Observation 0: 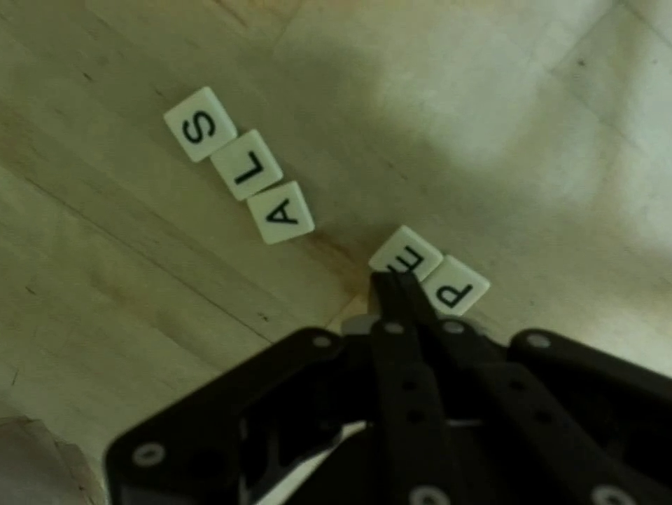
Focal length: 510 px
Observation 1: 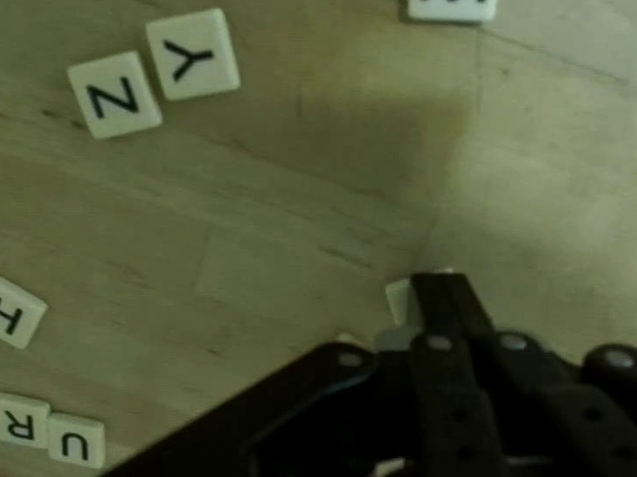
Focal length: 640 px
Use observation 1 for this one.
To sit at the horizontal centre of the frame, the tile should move right.
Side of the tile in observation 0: left.
